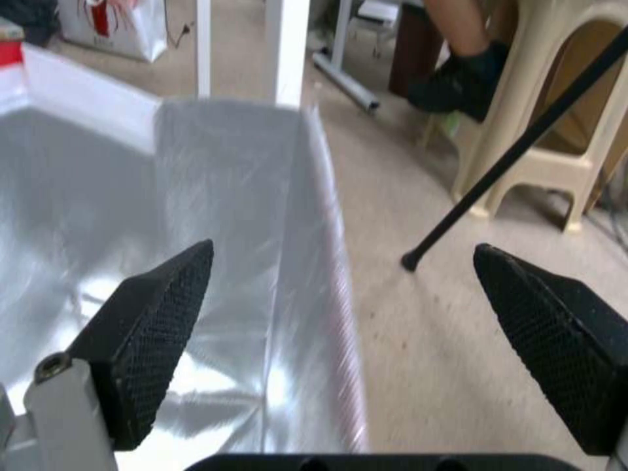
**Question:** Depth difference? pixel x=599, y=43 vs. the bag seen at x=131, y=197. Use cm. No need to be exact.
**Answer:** ~58 cm

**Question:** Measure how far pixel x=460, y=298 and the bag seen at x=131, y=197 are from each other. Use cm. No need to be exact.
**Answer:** ~54 cm

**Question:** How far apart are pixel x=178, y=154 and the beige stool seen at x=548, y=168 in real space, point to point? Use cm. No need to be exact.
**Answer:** ~94 cm

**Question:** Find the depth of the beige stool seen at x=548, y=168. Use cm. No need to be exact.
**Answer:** ~83 cm

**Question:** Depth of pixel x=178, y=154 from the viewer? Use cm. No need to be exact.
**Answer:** ~23 cm

